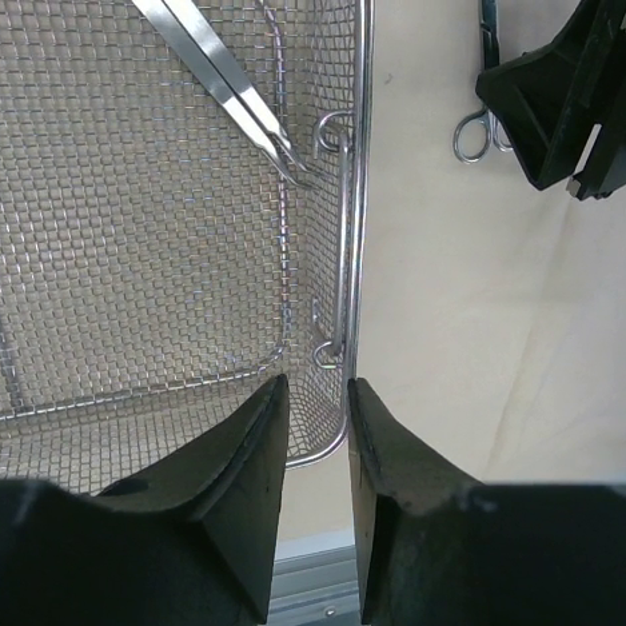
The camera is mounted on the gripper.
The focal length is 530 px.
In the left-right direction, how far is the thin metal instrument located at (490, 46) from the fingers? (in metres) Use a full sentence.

The TCP must translate sideways to align with the thin metal instrument located at (490, 46), by 0.086 m to the right.

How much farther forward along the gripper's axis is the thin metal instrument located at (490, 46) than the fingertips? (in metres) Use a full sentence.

Along the gripper's pointing direction, the thin metal instrument located at (490, 46) lies ahead of the fingertips by 0.221 m.

